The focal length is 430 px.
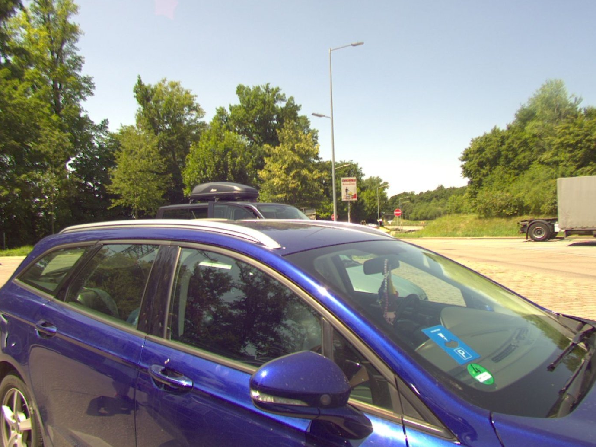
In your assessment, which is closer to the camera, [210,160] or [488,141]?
[210,160]

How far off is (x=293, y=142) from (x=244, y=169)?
37.8 ft

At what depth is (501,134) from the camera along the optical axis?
5159 cm

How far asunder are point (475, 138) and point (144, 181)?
39.5 metres

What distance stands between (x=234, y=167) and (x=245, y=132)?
127 feet

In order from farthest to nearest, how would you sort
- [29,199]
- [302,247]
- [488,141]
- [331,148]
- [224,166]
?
[488,141] > [224,166] > [29,199] > [331,148] > [302,247]

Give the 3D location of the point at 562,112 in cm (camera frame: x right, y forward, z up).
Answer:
(2558, 4376, 1051)

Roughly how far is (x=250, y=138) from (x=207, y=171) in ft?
128

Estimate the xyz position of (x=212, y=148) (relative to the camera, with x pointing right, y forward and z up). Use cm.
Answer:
(-700, 3477, 595)

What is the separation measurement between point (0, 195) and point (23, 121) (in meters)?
6.30

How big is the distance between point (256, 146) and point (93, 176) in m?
40.8

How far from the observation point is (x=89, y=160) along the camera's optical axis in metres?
36.7

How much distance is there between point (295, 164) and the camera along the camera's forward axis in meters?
24.2

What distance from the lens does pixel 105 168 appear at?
125 ft

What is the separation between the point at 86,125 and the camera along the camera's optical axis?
36162 mm

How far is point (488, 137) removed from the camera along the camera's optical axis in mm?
48728

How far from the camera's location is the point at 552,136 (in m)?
45.8

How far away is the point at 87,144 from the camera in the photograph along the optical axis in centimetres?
3900

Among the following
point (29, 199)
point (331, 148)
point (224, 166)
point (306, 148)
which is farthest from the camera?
point (224, 166)

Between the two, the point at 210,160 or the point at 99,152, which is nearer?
the point at 210,160

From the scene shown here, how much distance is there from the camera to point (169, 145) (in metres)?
45.0

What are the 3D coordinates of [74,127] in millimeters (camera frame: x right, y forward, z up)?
(-18973, 35196, 7883)

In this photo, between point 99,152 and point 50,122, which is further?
point 99,152
